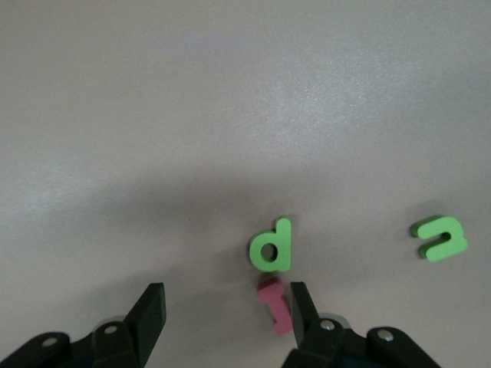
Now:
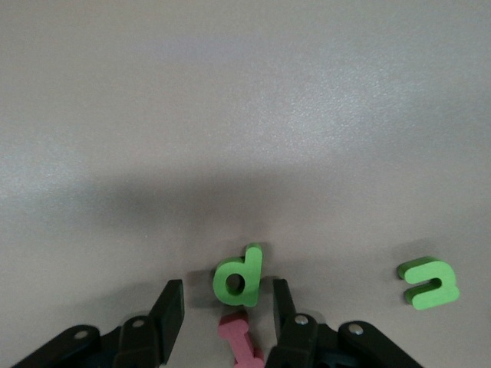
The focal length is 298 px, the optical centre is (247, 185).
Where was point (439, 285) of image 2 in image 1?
[449, 238]
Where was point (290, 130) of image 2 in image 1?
[306, 114]
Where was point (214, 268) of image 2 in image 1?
[249, 240]
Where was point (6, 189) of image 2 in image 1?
[62, 188]
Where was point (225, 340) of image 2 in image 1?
[263, 304]
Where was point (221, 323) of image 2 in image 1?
[259, 288]
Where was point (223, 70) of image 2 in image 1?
[243, 66]
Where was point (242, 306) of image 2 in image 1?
[276, 271]
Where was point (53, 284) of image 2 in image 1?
[109, 267]
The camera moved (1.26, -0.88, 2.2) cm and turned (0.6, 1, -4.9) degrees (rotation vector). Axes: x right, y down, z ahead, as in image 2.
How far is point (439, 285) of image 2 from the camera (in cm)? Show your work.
In image 1: (449, 238)
Lens distortion: small
With the camera's turn undone = (449, 238) rotated by (-0.6, -1, 4.9) degrees = (437, 257)
Disparity in y = 257 - 285 = -28 px
Pixels from centre = 257 - 185 = 72 px
Depth = (focal length * move down - pixels from centre * move ahead) / disparity = (298 * (-0.88) - 72 * 2.2) / (-28) = (-262.24 - 158.4) / (-28) = -420.64 / (-28) = 15.0 cm
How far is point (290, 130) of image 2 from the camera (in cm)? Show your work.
In image 1: (306, 114)
Lens distortion: small
With the camera's turn undone = (306, 114) rotated by (-0.6, -1, 4.9) degrees = (306, 123)
Disparity in x = 306 - 290 = 16 px
Pixels from centre = 306 - 247 = 59 px
Depth = (focal length * move right - pixels from centre * move ahead) / disparity = (298 * 1.26 - 59 * 2.2) / 16 = (375.48 - 129.8) / 16 = 245.68 / 16 = 15.4 cm
